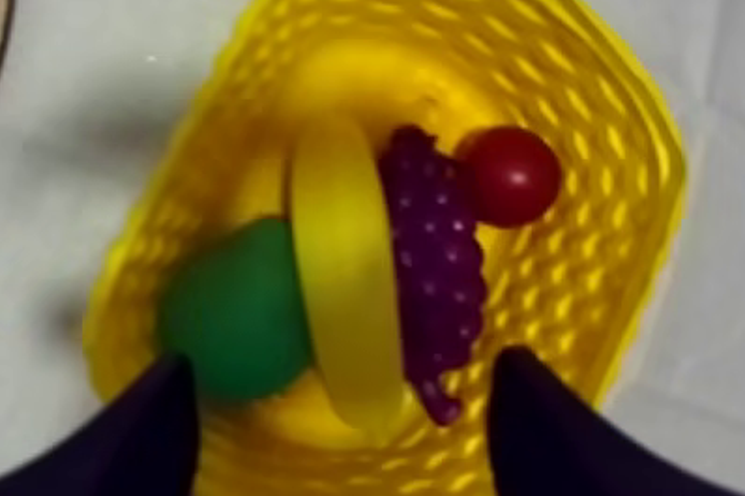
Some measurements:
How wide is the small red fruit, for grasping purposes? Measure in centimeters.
4.2 cm
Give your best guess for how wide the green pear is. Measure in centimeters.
5.6 cm
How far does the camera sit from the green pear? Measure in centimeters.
26.0 cm
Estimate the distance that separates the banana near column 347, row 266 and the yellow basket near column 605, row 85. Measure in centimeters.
12.6 cm
